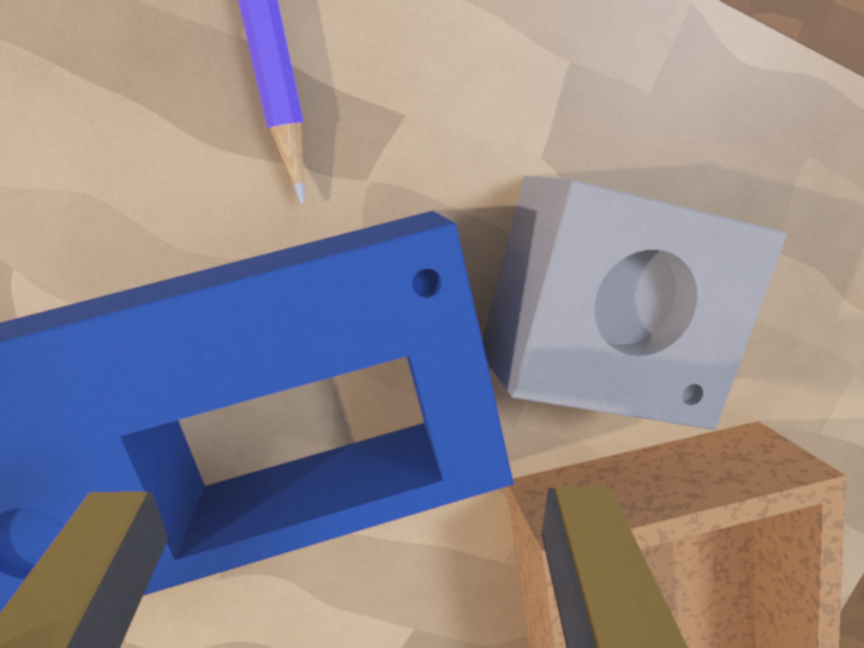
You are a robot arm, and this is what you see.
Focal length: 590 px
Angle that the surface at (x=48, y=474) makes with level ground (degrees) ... 0°
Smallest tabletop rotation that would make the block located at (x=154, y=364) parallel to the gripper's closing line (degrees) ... 14°
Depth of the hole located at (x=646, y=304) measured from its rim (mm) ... 10 millimetres
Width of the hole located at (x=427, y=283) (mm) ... 7 millimetres
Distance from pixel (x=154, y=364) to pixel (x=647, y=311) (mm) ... 127 millimetres
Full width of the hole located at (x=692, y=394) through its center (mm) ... 6 millimetres
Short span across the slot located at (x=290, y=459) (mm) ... 36 millimetres
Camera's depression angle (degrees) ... 72°
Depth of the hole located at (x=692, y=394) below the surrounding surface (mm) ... 3 millimetres
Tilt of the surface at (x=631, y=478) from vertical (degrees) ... 0°
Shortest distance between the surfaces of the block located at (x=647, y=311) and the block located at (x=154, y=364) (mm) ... 4 millimetres
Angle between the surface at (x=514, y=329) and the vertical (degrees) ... 0°
